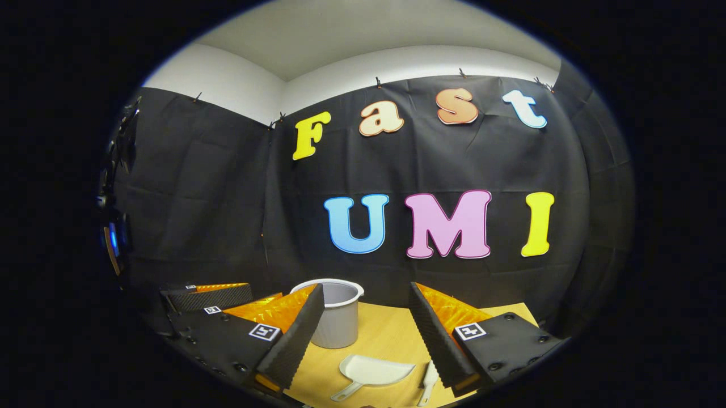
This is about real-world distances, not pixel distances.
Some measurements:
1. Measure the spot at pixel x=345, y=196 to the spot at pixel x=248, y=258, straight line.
~73.7 centimeters.
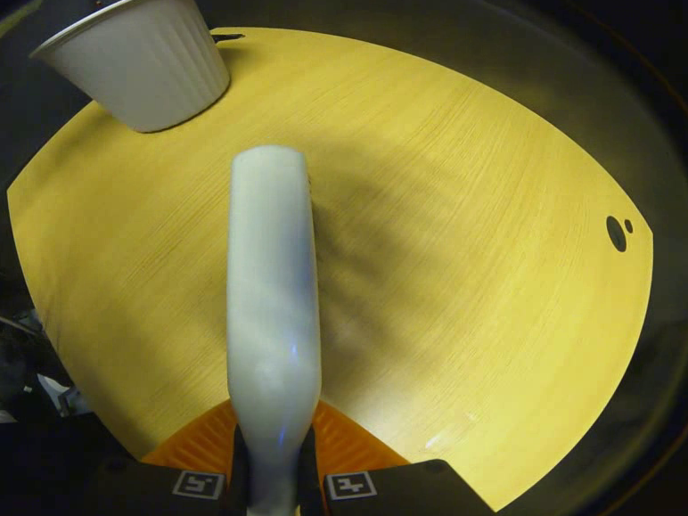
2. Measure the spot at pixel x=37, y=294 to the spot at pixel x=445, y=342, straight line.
~46.5 centimeters.
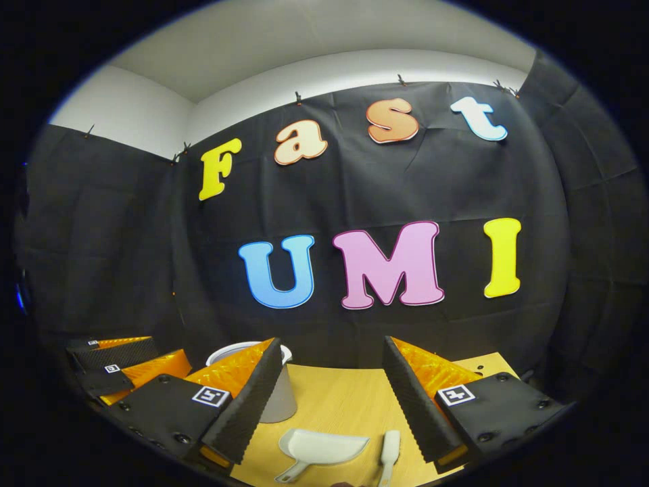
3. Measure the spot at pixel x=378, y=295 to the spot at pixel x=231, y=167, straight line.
~64.5 centimeters.
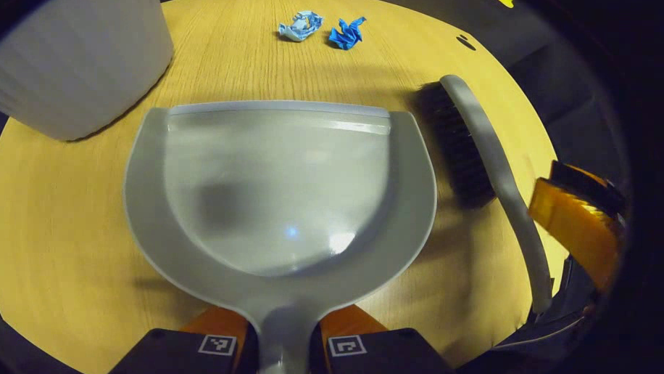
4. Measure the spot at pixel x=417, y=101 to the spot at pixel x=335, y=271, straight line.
~21.4 centimeters.
